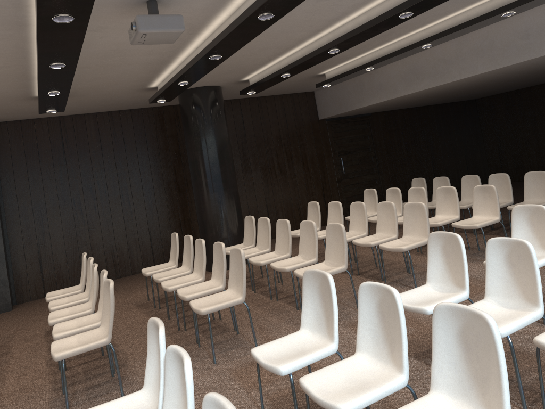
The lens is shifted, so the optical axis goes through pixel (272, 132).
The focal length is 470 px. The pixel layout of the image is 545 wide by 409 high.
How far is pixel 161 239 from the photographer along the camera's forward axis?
9159mm

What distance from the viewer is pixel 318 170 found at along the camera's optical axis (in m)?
10.9

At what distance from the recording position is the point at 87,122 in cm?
881

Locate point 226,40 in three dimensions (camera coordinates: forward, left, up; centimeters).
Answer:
(456, 44, 89)

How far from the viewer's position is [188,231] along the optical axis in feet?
30.8

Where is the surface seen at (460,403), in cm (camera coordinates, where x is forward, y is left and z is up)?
(211, -85, -123)

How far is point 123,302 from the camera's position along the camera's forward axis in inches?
271

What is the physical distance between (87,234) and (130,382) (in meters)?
5.00

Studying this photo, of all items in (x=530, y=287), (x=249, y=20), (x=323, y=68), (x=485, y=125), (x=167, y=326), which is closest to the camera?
(x=530, y=287)

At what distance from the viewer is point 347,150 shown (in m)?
11.4

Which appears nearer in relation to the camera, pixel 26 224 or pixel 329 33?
pixel 329 33

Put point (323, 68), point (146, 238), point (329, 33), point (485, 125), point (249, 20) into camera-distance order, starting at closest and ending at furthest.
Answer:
point (249, 20) → point (329, 33) → point (323, 68) → point (146, 238) → point (485, 125)

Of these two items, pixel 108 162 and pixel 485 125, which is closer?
pixel 108 162

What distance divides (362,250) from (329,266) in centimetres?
273

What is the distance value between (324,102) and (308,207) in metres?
3.52

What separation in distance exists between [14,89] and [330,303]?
5020mm

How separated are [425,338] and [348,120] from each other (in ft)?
25.7

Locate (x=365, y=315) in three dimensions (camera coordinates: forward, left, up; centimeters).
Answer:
(279, -56, -109)

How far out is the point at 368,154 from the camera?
38.3 feet

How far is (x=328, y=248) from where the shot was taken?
17.3 ft

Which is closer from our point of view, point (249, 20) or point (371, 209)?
point (249, 20)

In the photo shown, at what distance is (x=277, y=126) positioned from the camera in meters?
10.6

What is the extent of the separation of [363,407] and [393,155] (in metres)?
10.1
